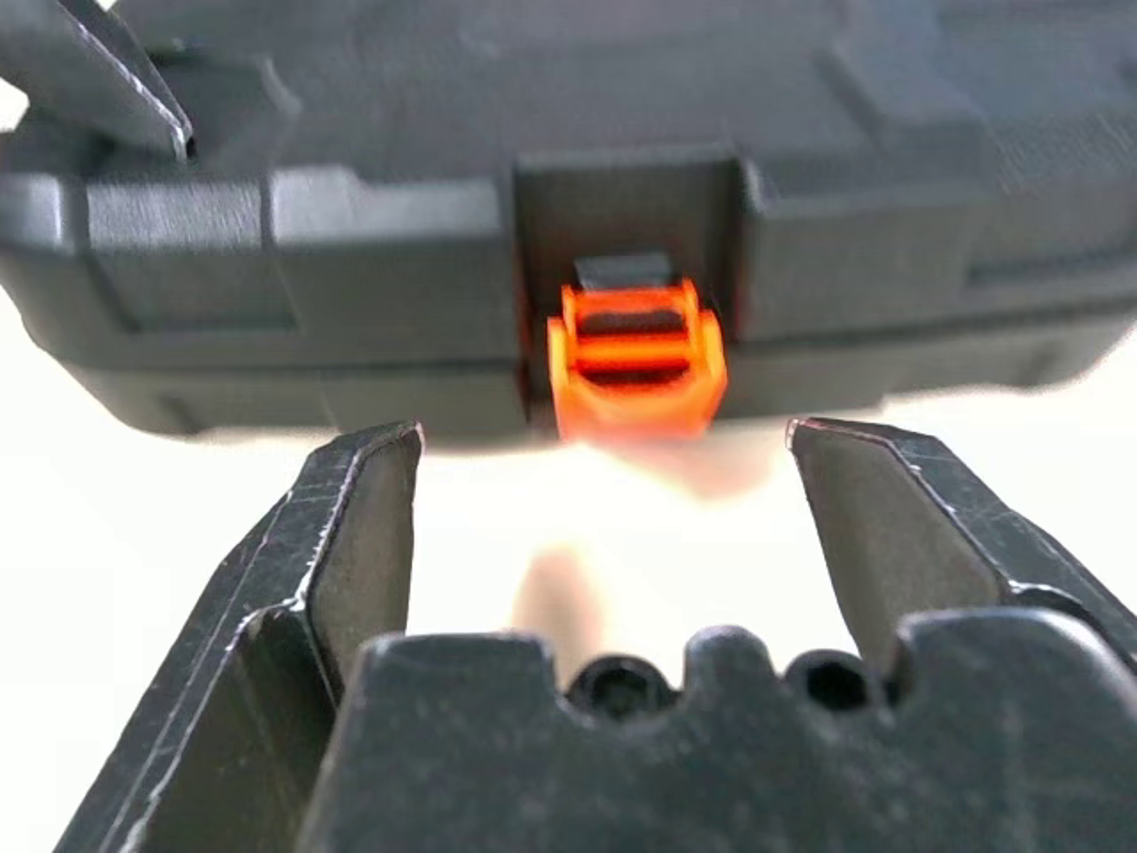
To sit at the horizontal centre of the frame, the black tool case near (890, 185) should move left.
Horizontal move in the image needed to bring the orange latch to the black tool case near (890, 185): right.
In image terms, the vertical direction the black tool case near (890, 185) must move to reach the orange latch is down.
